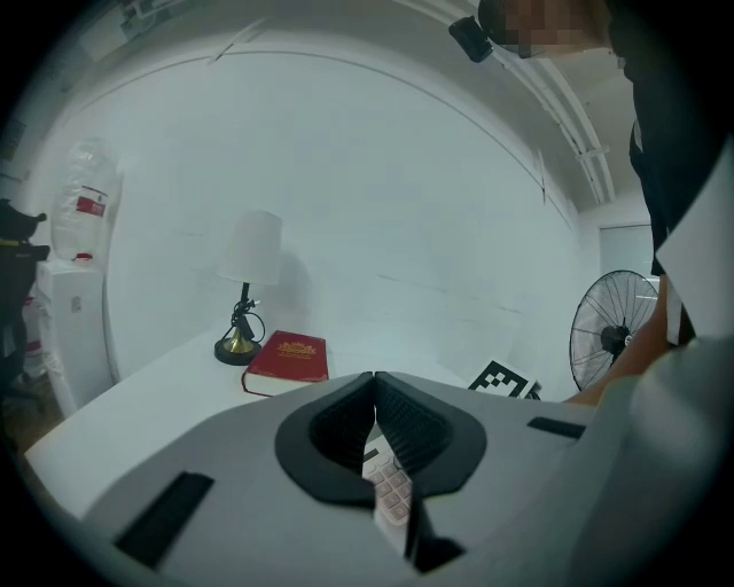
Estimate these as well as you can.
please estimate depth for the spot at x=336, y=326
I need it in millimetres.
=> 589 mm
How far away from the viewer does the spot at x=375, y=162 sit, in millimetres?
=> 591 mm
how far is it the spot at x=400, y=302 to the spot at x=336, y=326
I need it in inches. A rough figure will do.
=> 10 in
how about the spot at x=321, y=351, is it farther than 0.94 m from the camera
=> no
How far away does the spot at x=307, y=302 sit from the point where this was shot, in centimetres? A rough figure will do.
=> 56 cm
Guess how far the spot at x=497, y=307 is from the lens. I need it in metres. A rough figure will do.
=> 0.82 m
